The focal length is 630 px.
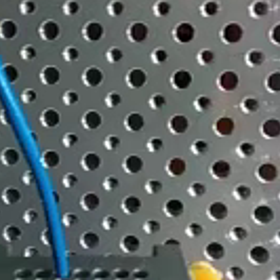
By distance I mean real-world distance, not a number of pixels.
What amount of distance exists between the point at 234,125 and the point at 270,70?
2.8 centimetres

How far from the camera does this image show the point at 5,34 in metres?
0.296

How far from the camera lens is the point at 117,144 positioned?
0.990ft

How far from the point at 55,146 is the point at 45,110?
0.018 meters

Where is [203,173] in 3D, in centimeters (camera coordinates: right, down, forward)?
(2.9, 1.6, 29.6)

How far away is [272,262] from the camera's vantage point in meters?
0.302

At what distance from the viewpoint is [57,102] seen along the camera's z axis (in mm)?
296

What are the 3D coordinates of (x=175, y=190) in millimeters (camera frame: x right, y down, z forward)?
(17, 24, 299)

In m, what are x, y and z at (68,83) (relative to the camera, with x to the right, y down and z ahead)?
(-0.033, -0.026, 0.294)

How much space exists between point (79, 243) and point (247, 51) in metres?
0.120

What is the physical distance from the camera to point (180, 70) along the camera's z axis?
0.944ft

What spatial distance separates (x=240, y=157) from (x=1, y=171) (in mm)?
115

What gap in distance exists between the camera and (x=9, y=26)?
0.969 feet

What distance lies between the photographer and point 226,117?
29.0 centimetres

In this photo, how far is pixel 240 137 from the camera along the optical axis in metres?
0.291

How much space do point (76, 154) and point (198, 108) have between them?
0.061m

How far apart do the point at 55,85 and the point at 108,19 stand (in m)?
0.038

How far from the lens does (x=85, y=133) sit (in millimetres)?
298
